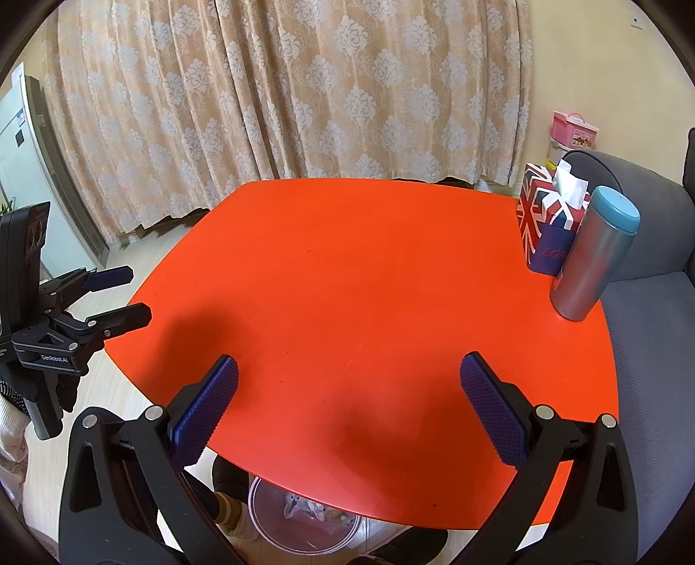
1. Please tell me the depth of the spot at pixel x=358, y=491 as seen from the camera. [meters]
0.170 meters
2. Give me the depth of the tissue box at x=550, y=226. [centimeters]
25.0 centimeters
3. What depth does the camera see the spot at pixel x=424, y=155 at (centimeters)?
109.8 centimeters
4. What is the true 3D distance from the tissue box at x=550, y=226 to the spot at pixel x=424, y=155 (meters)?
0.997 meters
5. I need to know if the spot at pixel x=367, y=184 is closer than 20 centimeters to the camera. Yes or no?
no
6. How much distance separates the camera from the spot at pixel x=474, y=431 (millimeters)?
191 millimeters
